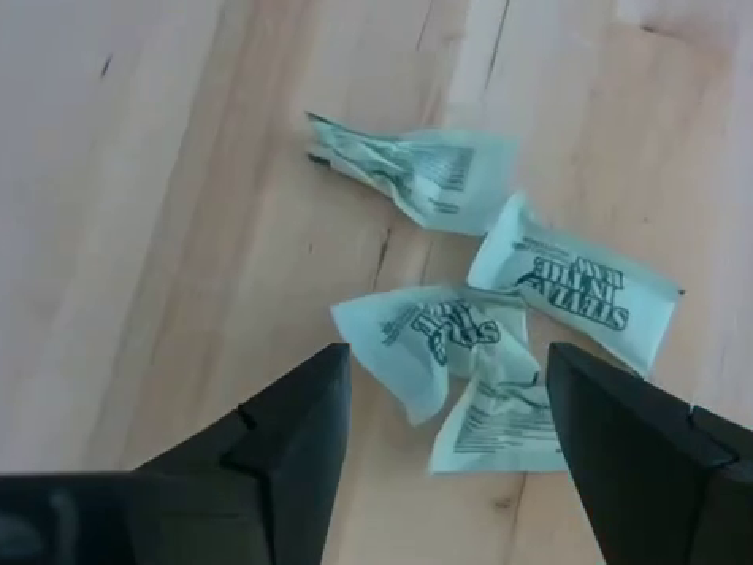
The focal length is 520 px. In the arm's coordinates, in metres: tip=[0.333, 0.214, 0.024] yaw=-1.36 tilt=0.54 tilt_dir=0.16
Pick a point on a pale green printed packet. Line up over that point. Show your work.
Pale green printed packet: at (427, 330)
Where the gripper would land: (451, 372)
Gap right in the image: about -0.006 m
Gap up in the image: about 0.010 m
Image right, in the arm's axes = (cos(yaw), sin(yaw)) = (cos(-1.36), sin(-1.36)) = (0.209, -0.978)
Image up, in the arm's axes = (-sin(yaw), cos(yaw)) = (0.978, 0.209)
Move = gap right * image right + gap up * image up = -0.006 * (0.209, -0.978) + 0.010 * (0.978, 0.209) = (0.009, 0.008) m
Goal = tip + move = (0.333, 0.214) + (0.009, 0.008) = (0.342, 0.222) m
Distance to move = sqrt(0.009^2 + 0.008^2) = 0.012 m
Already lined up (within 0.02 m)? 0.012 < 0.02, so yes
